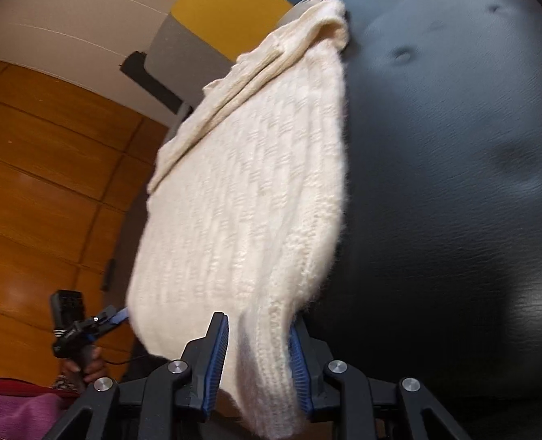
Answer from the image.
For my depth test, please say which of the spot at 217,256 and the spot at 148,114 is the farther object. spot at 148,114
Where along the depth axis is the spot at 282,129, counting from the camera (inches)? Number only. 8.6
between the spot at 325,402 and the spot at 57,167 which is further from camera spot at 57,167
